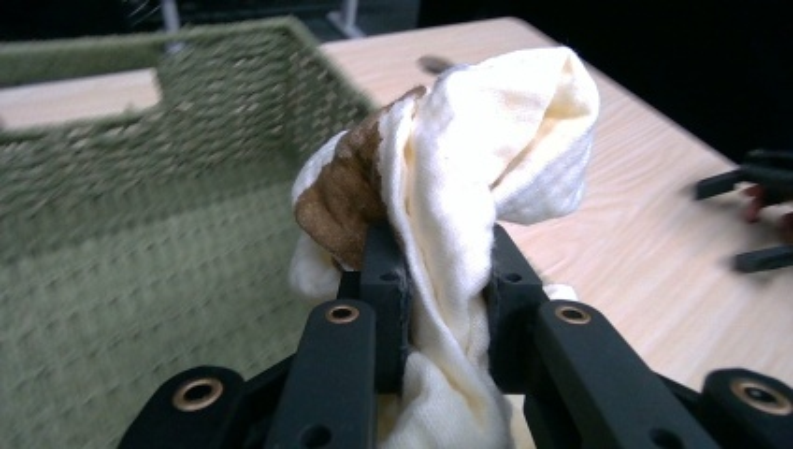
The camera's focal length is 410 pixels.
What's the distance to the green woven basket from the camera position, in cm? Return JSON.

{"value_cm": 27.2}

